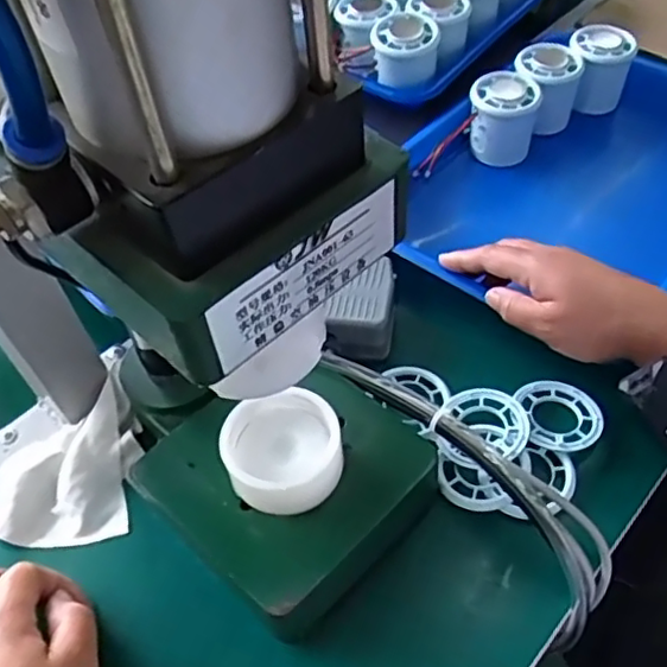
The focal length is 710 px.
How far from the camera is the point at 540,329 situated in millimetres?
432

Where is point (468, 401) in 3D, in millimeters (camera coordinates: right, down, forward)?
(86, 44, 446)

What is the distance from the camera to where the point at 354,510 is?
0.37 meters

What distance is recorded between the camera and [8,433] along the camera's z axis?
18.43 inches

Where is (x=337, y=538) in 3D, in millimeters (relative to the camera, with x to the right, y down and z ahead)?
(2, 106, 363)

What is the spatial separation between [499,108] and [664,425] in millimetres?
303

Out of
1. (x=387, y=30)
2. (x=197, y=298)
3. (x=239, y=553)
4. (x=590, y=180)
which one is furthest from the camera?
(x=590, y=180)

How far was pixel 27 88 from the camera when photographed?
6.74 inches

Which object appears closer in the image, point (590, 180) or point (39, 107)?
point (39, 107)

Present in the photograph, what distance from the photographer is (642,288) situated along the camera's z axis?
0.42 m

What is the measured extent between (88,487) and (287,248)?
0.924 ft

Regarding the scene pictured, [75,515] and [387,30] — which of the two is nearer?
[75,515]

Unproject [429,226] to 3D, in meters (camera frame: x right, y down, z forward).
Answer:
(0.098, -0.109, 0.730)

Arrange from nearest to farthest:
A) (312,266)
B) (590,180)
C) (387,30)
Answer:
(312,266), (387,30), (590,180)

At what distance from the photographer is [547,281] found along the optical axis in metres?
0.42

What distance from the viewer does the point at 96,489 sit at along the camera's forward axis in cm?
43.2

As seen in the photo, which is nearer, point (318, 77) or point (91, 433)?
point (318, 77)

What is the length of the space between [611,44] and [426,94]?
18.6 cm

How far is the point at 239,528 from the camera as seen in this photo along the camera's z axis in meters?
0.37

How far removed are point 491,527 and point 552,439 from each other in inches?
2.60

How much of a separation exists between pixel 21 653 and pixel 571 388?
339 millimetres

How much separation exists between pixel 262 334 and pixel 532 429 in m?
0.26

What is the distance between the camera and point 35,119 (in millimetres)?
178
